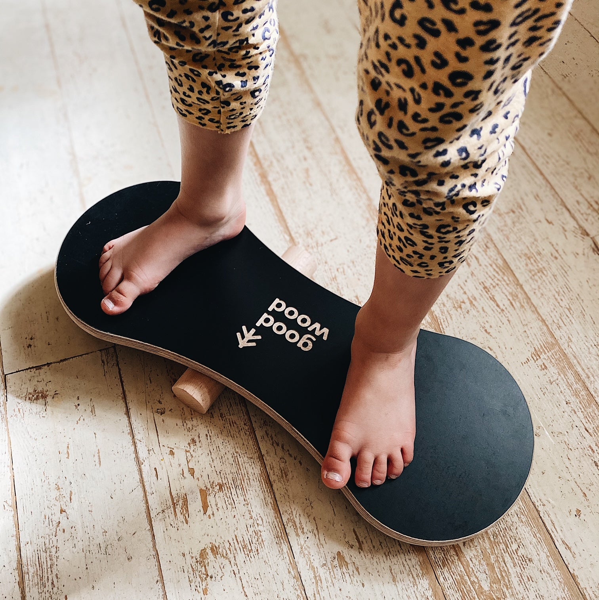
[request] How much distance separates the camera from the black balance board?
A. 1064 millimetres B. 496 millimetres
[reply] A
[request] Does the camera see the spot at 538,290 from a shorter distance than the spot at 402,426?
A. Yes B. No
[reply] B
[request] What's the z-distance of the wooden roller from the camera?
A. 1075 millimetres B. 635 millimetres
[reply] A
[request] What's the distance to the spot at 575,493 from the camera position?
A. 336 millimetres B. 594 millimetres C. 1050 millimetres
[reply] C
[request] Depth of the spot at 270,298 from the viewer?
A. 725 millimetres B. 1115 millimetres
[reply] B
